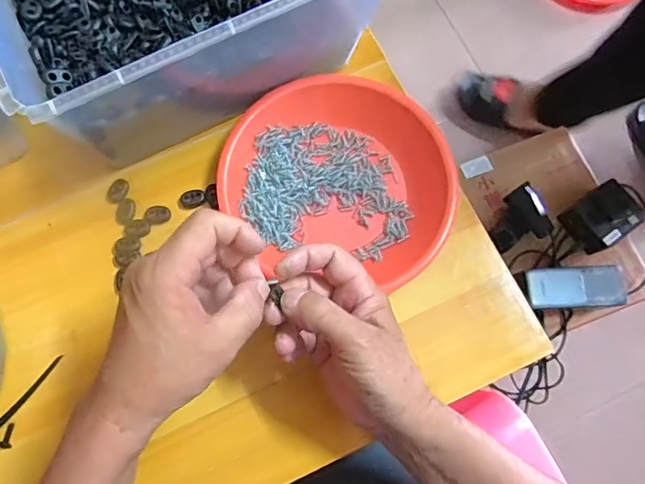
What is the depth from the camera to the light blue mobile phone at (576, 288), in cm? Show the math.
Edges: (526, 290), (627, 286)
Actual size parallel to the image plane ≈ 13.0 cm
Size in pixels = √((627 - 526)² + (290 - 286)²) = 101 px
Focal length ≈ 490 px
Depth = focal length × actual size / size in pixels = 490 × 13.0 / 101 = 63.1 cm
